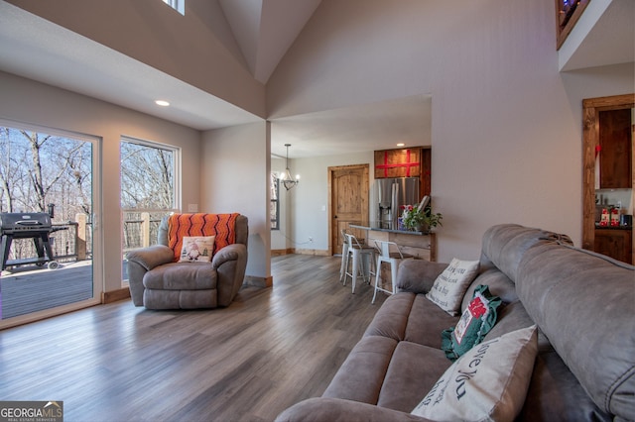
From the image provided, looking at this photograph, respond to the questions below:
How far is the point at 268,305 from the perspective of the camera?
3.23 m

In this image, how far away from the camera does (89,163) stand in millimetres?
3299

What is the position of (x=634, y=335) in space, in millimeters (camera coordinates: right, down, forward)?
(604, 237, 514)

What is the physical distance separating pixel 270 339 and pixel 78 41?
2.85m

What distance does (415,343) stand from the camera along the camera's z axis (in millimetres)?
1433

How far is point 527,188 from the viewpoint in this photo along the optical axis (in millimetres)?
2734

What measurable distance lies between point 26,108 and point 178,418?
3.33 metres

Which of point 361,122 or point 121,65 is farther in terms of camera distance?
point 361,122

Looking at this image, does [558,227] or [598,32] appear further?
[558,227]

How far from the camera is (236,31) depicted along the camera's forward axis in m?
3.41

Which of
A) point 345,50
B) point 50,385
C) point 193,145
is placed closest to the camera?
point 50,385

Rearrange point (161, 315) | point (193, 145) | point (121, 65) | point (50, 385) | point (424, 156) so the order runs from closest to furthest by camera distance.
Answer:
1. point (50, 385)
2. point (121, 65)
3. point (161, 315)
4. point (193, 145)
5. point (424, 156)

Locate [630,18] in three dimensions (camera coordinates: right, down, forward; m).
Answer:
(2.11, -1.30, 1.82)

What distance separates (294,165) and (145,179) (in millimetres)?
3632

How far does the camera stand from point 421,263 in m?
2.32

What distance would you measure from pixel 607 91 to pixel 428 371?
3151mm

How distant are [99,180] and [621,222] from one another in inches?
269

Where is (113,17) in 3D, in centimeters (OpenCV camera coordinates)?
(-164, -156, 217)

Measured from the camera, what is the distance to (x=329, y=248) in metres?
6.52

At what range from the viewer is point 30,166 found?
2.88 metres

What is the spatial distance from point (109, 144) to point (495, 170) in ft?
14.9

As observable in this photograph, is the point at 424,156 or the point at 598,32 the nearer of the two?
the point at 598,32

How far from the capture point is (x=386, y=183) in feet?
19.1
